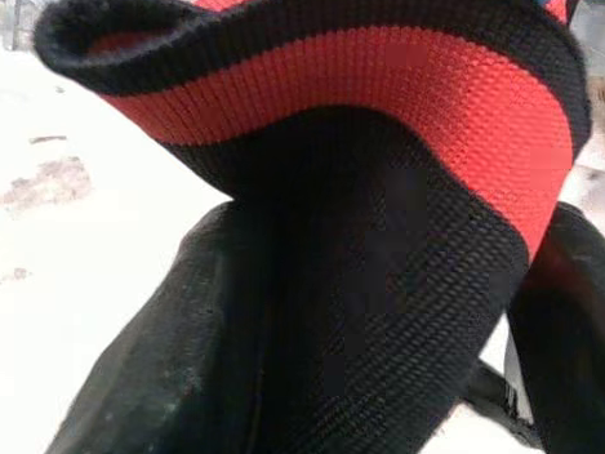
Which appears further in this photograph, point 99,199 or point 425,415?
point 99,199

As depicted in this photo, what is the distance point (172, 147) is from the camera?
0.078 m

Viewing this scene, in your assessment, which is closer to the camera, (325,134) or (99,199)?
(325,134)

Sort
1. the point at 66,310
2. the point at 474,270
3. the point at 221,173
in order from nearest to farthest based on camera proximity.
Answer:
the point at 474,270 → the point at 221,173 → the point at 66,310

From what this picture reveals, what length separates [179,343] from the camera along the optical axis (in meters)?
0.060

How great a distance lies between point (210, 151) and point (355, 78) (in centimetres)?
2.6

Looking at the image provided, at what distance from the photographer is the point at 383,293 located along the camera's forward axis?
6.6 cm

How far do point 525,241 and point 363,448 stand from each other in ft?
0.108

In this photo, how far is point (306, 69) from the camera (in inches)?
2.52

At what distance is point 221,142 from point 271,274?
0.021m

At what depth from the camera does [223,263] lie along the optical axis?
0.073 meters

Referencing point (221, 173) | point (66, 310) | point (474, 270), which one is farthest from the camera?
point (66, 310)

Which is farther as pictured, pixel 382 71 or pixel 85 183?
pixel 85 183

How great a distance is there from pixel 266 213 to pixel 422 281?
33mm

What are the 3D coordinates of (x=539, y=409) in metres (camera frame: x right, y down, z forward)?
(0.035, 0.027, 0.074)

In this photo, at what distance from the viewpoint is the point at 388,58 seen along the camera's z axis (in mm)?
60

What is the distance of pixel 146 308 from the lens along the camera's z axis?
6.9cm

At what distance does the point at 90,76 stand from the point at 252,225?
0.032 metres

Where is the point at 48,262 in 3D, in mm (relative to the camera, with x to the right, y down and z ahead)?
(-400, 55, 862)

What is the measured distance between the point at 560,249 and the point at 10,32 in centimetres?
125.7

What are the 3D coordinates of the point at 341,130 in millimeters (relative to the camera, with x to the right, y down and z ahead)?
(5, -13, 72)

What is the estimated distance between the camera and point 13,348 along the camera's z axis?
80.4 cm

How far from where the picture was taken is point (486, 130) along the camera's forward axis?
0.193 ft
